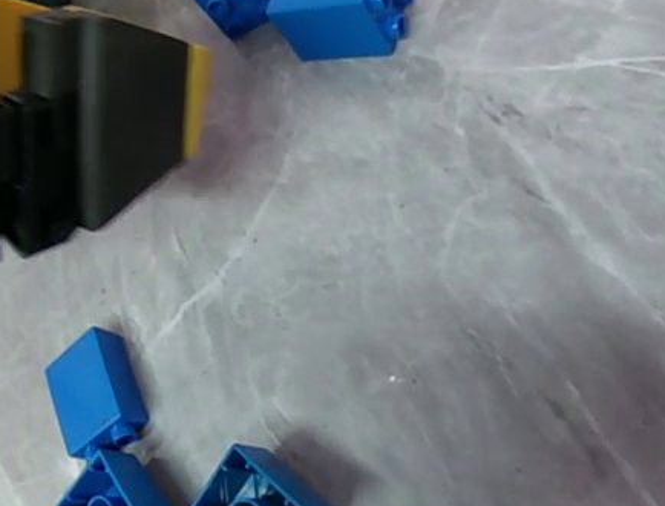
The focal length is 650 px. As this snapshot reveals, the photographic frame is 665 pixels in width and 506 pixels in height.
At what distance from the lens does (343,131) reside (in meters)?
0.225

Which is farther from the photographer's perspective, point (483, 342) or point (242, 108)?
point (242, 108)

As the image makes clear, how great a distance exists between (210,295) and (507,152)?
112 millimetres

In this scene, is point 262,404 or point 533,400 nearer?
point 533,400

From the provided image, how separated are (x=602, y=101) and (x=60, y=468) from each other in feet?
0.788

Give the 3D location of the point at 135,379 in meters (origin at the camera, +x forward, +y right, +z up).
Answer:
(0.228, -0.073, -0.045)

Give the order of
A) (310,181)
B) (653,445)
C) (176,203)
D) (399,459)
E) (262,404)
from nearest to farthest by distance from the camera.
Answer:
(653,445)
(399,459)
(262,404)
(310,181)
(176,203)

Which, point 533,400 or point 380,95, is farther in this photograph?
point 380,95

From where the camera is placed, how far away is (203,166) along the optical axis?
9.77 inches

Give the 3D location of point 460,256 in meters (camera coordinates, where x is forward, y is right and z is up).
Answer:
(0.191, 0.038, -0.001)

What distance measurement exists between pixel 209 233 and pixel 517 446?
13.2cm

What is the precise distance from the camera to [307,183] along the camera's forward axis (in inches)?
8.82

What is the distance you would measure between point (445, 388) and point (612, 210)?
0.071m

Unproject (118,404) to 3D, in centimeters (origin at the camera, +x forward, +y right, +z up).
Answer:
(21.1, -7.5, -5.1)

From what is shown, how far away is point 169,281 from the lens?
0.775 feet

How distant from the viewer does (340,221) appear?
21.3cm

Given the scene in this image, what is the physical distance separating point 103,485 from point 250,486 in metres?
0.059

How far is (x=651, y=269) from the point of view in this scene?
0.543 ft

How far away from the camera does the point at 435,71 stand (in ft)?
0.715

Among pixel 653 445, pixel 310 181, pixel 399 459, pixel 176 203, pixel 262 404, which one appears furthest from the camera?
pixel 176 203

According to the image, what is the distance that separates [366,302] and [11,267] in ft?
0.620

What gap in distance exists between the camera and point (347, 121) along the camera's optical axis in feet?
0.740

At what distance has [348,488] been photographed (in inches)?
7.14
